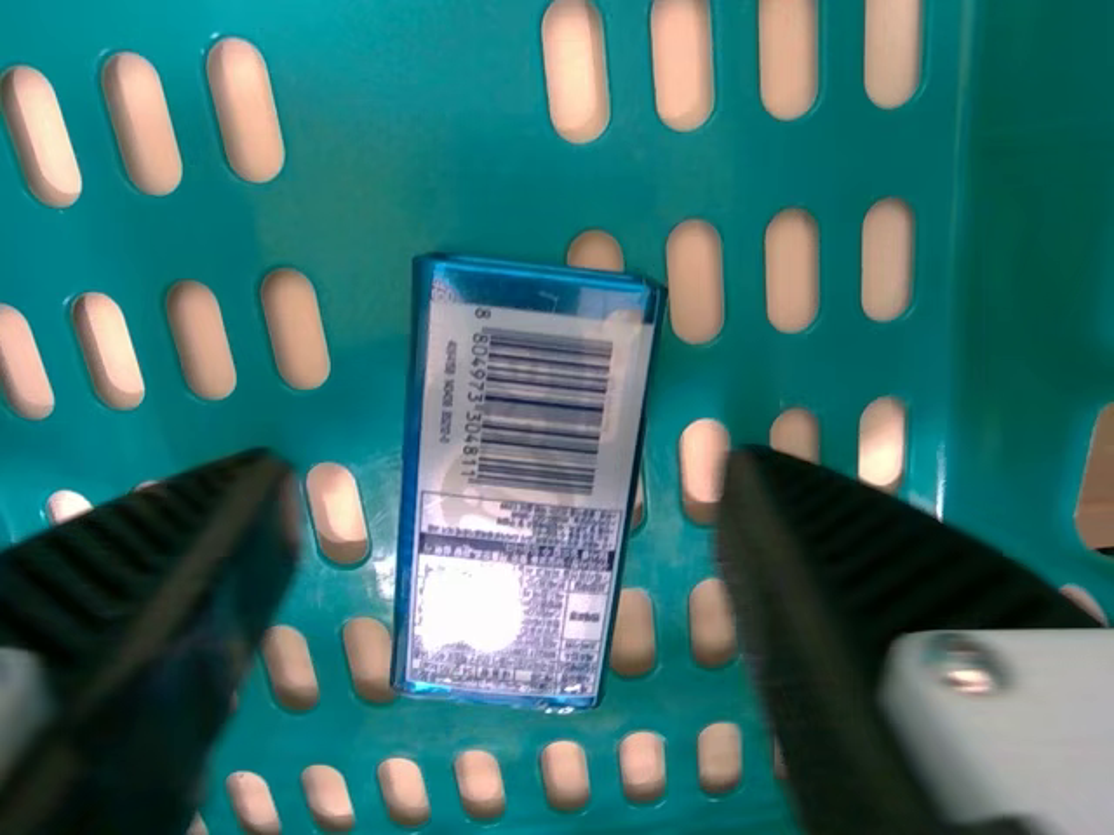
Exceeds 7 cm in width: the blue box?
no
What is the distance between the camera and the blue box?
11.4 cm
